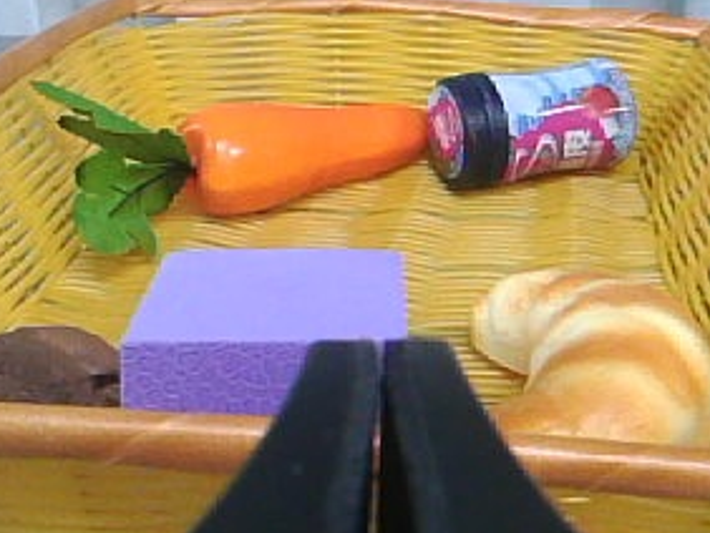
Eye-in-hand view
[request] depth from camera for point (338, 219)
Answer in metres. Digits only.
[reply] 0.49
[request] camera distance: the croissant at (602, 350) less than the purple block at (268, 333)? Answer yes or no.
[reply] no
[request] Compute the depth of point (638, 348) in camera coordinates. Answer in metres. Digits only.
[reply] 0.32
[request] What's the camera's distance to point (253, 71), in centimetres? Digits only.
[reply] 57
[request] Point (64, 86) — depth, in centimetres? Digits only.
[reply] 48
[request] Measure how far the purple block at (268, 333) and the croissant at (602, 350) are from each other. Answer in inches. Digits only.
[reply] 4
